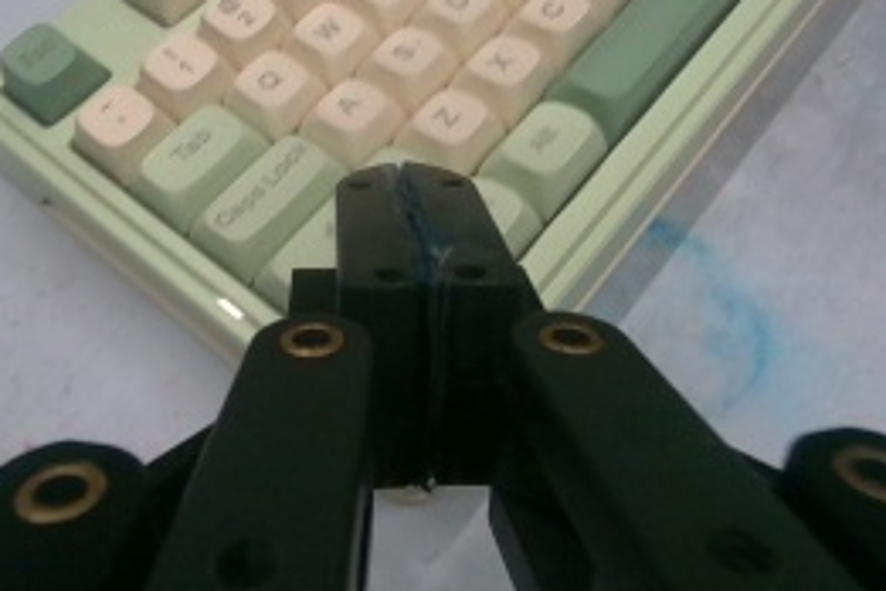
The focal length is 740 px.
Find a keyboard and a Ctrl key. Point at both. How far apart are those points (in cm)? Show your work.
Keyboard: at (507, 25), depth: about 16.7 cm
Ctrl key: at (52, 76), depth: about 16.3 cm
Offset across the image: about 10.3 cm
Depth offset = 16.7 - 16.3 = 0.4 cm
Distance = sqrt(offset across the image^2 + depth offset^2) = sqrt(10.3^2 + 0.4^2) = 10.3 cm
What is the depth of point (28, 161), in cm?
16.5
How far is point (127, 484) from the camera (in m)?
0.063
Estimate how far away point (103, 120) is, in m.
0.157
